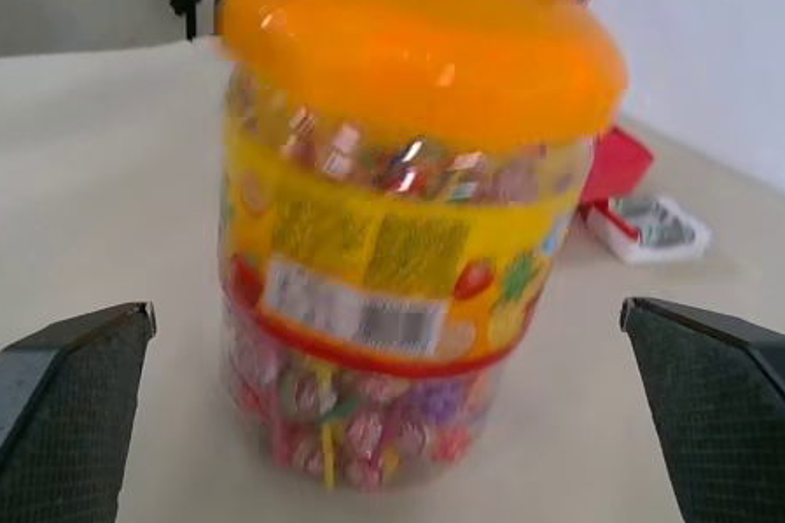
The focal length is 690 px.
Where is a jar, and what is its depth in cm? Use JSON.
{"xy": [423, 91], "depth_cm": 20.1}
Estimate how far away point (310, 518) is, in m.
0.299
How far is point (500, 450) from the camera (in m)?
0.346
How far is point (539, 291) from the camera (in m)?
0.278
